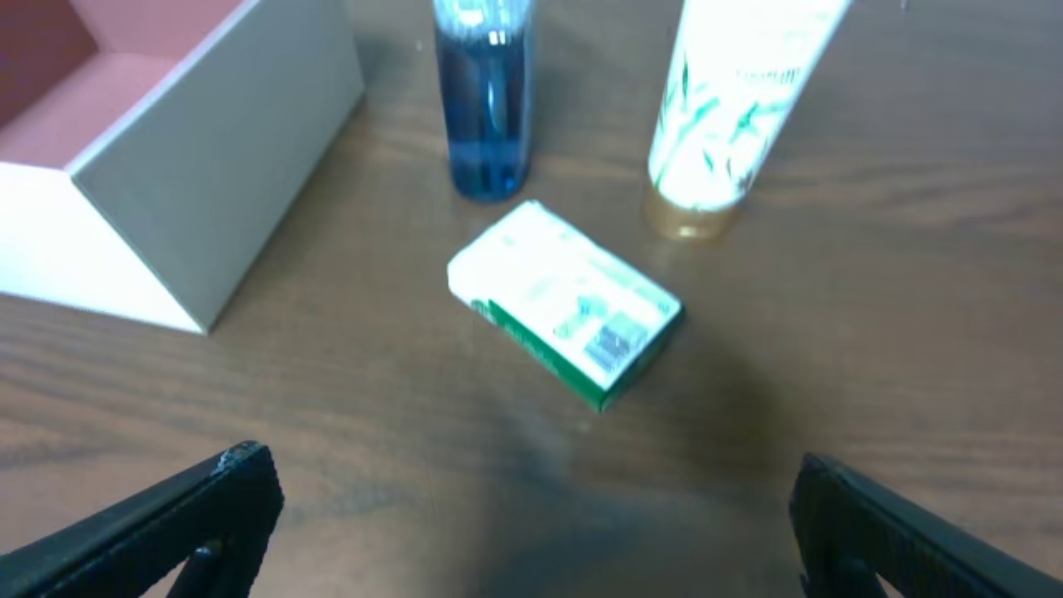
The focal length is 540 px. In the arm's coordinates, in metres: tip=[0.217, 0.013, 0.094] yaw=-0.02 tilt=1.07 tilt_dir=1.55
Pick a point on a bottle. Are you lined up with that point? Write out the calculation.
Bottle: at (751, 42)
Spot straight below the gripper: (526, 593)
Gap right in the image ≈ 0.077 m
Gap up in the image ≈ 0.156 m
Image right, in the arm's axes = (cos(yaw), sin(yaw)) = (cos(-0.02), sin(-0.02)) = (1.000, -0.020)
Image up, in the arm's axes = (-sin(yaw), cos(yaw)) = (0.020, 1.000)
Move = gap right · image right + gap up · image up = 0.077 · (1.000, -0.020) + 0.156 · (0.020, 1.000) = (0.080, 0.154) m
Goal = tip + move = (0.217, 0.013) + (0.080, 0.154) = (0.297, 0.167) m
Length of the move = √(0.080² + 0.154²) = 0.174 m
Lined up (within 0.02 m)? 0.174 ≥ 0.02, so no
